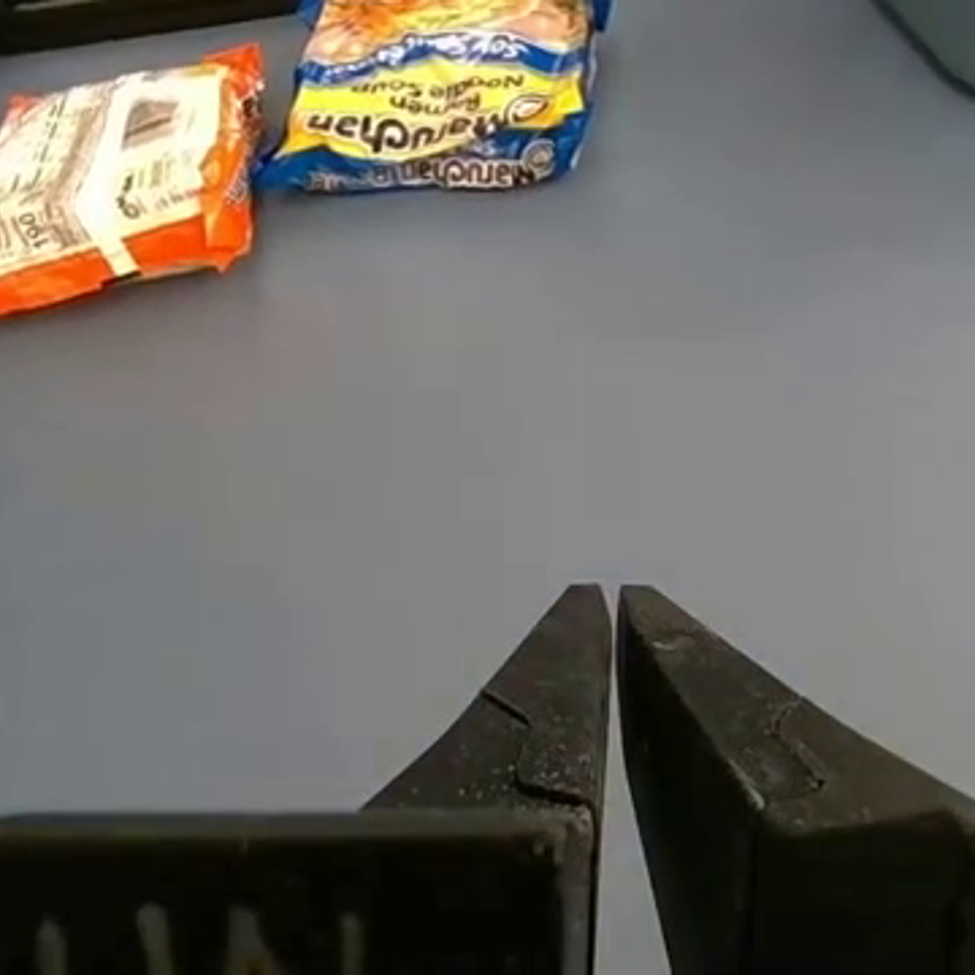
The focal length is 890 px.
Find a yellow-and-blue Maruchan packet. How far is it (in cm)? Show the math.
Position in the image: (442, 82)
Endpoints: (296, 96), (589, 96)
Size in pixels = 589 - 296 = 293 px
Real size ≈ 11.3 cm
Distance = focal length * real size / size in pixels = 890 * 11.3 / 293 = 34.3 cm
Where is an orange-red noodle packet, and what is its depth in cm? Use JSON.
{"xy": [104, 199], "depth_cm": 29.4}
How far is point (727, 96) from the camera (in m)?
0.36
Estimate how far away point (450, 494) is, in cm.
25.2
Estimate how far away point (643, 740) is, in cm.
8.9
